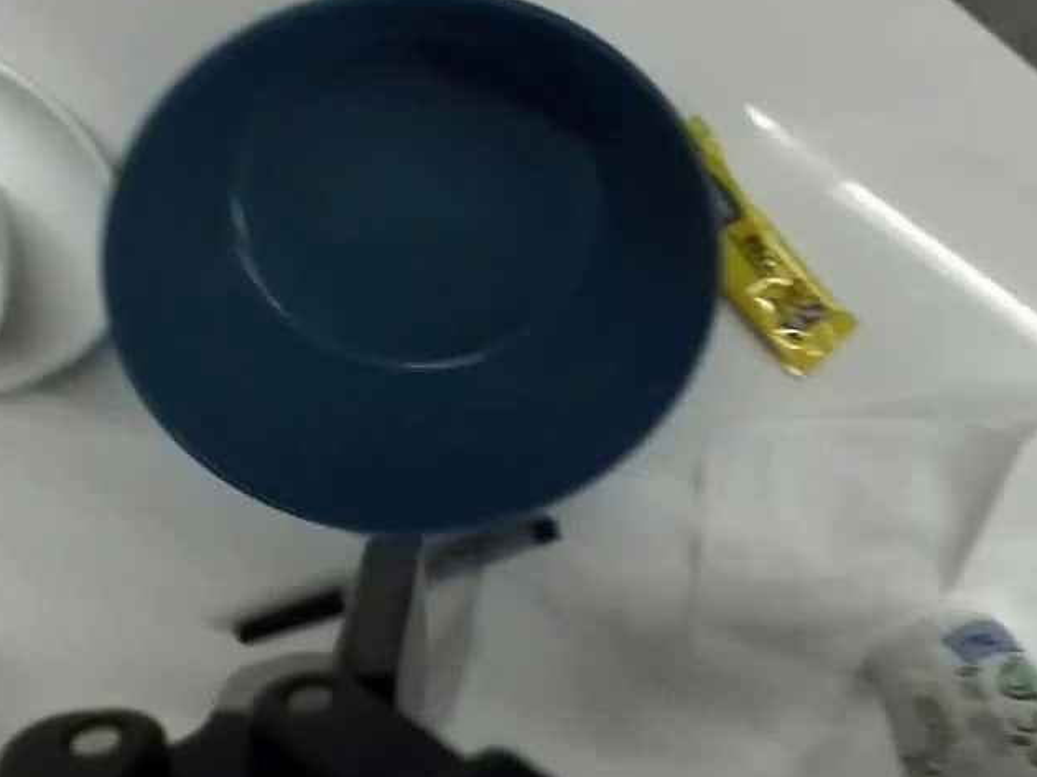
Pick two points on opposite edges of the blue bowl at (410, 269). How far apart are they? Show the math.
Physical span ≈ 18.2 cm
Edge pixels: (104, 258), (716, 258)
Apparent span = 716 - 104 = 612 px
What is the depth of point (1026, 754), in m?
0.439
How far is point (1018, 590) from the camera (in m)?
0.517
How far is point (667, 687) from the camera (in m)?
0.538
